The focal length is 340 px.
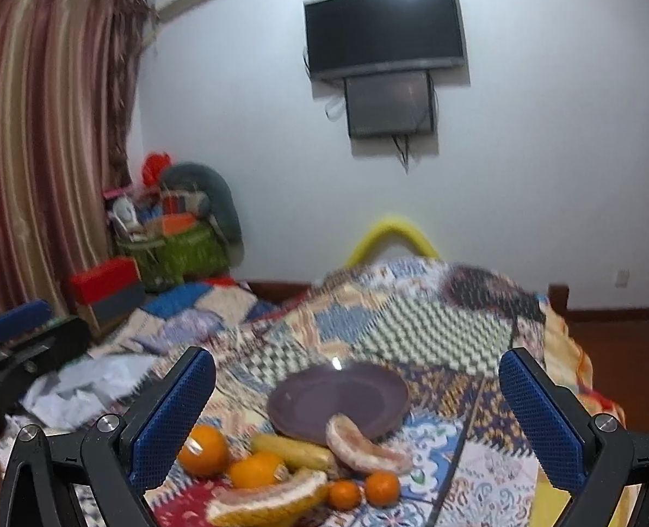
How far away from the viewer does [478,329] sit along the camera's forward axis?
1.876 feet

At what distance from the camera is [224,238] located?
1.879 metres

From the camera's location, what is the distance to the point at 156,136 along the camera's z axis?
77.14 inches

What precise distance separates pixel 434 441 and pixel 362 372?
0.175 metres

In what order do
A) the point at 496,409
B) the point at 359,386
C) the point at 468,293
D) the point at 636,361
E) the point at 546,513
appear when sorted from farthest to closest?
1. the point at 636,361
2. the point at 468,293
3. the point at 359,386
4. the point at 496,409
5. the point at 546,513

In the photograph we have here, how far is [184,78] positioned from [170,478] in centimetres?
213.7

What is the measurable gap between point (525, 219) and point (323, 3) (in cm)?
142.3

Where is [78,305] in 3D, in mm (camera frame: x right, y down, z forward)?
(-953, 162, 1033)

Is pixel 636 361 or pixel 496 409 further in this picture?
pixel 636 361

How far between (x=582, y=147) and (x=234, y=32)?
1.922 metres

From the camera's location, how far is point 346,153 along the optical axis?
1570 millimetres

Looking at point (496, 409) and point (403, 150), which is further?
point (403, 150)

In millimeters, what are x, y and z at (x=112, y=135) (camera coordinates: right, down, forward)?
(-1406, -814, 1766)

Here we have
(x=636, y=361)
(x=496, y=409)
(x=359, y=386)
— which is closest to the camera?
(x=496, y=409)

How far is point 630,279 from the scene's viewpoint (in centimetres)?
121.5

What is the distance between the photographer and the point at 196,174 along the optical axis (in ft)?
5.682

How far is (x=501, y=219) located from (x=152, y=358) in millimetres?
1497

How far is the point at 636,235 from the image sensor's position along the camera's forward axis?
1134mm

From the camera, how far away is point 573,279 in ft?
4.434

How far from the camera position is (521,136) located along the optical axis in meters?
1.236

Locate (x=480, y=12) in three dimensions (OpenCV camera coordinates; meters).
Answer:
(0.676, -1.150, 1.091)

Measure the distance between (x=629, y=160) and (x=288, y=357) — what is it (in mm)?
1689
